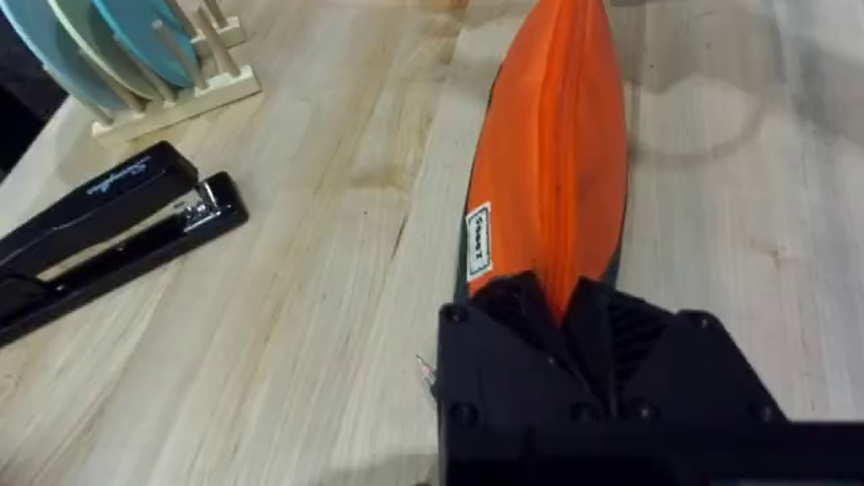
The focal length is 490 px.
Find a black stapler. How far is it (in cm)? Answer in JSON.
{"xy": [100, 211], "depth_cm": 27.2}
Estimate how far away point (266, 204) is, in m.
0.330
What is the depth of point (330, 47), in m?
0.400
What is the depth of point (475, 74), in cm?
36.3
